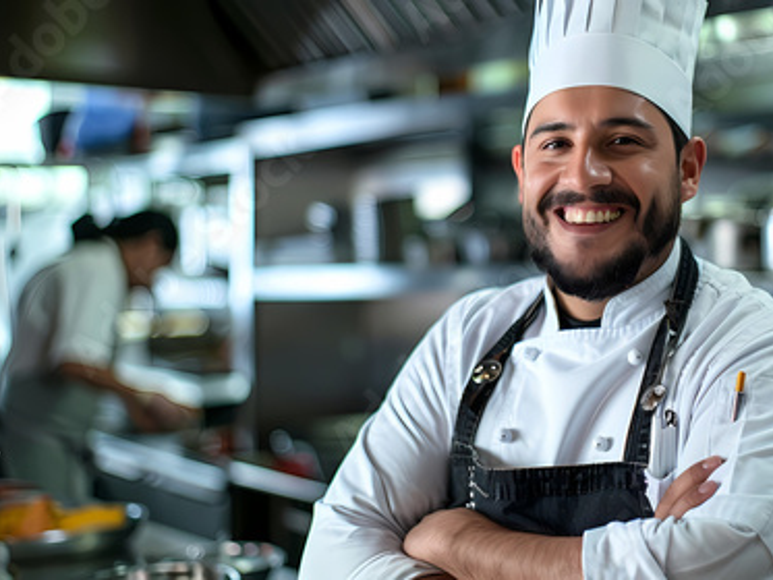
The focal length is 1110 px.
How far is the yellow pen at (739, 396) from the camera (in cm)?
161.4
